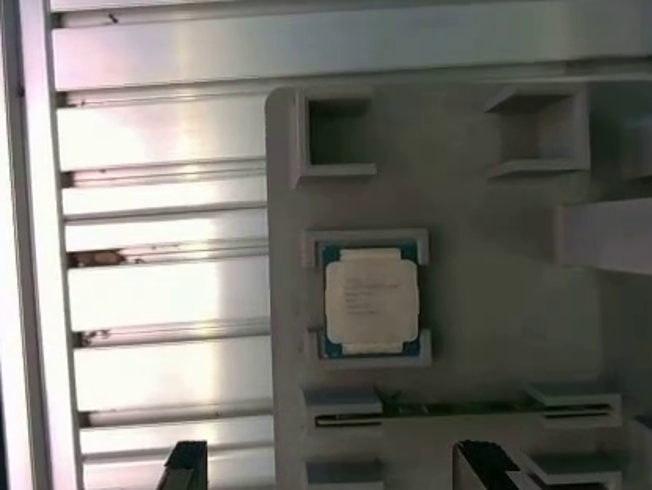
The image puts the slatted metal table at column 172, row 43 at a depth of 30.0 centimeters.
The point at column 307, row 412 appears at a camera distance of 28.4 centimeters.
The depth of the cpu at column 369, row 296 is 29.0 centimeters.
